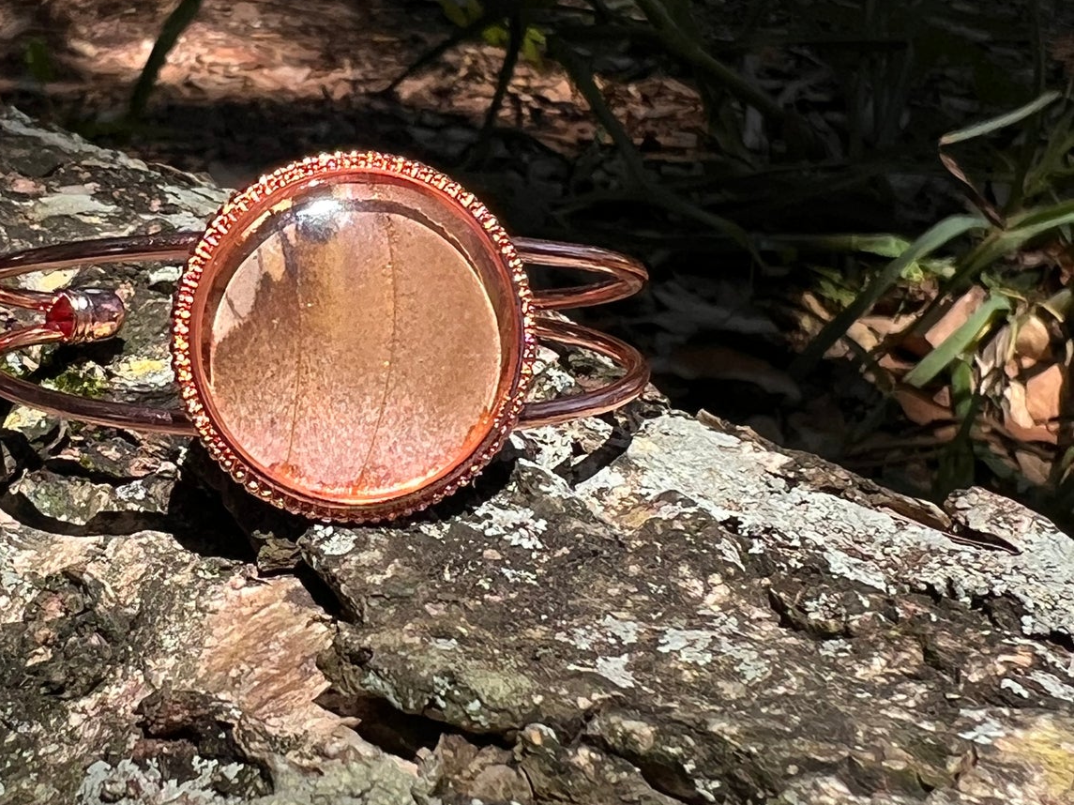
### Can you estimate how far the beaded bezel setting at (229, 238) is from the copper wire band at (184, 243)? Round it.
About 1 cm apart.

### Give your best guess for how wide the beaded bezel setting is. Round it.
Maybe 3 cm.

### For this image, determine the depth of the beaded bezel setting. Round it.
Estimated at 20 cm.

### Tell me the distance from the viewpoint to the copper wire band at (184, 243). Round it.
20 cm or so.

### The copper cuff bracelet, length end to end? Round it.
Roughly 5 cm.

### Where along the depth axis is the copper cuff bracelet, counting from the camera? Round it.
20 cm or so.

